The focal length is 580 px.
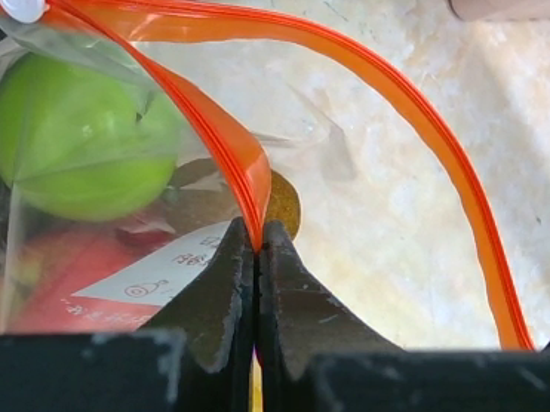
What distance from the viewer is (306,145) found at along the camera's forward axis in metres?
0.415

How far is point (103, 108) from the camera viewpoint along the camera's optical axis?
8.78 inches

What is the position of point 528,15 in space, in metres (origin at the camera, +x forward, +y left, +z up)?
(0.519, -0.230, 0.173)

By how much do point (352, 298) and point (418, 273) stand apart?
65mm

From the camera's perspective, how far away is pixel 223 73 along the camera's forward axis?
0.389 metres

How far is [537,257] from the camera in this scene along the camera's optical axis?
0.515 m

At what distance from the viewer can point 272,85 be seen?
0.407m

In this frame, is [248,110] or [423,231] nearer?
[248,110]

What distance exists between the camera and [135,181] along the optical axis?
0.765ft

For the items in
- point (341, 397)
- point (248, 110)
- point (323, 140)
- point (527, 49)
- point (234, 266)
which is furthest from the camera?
point (527, 49)

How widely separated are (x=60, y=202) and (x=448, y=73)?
1.211 feet

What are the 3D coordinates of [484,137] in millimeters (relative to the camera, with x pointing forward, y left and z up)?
(504, -181, 60)

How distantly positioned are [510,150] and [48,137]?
419mm

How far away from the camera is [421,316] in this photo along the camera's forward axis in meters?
0.445

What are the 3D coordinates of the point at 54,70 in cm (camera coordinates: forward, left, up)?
(22.4, 8.8, 5.4)

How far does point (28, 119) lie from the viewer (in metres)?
0.228

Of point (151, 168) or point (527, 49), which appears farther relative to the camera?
point (527, 49)

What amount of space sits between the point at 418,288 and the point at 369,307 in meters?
0.048

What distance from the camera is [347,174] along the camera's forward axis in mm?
429

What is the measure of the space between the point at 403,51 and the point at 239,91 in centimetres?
16.0

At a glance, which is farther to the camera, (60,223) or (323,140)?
(323,140)

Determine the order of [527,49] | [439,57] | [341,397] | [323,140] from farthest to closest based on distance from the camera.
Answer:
[527,49] > [439,57] > [323,140] > [341,397]

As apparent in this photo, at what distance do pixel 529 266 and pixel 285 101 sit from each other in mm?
266
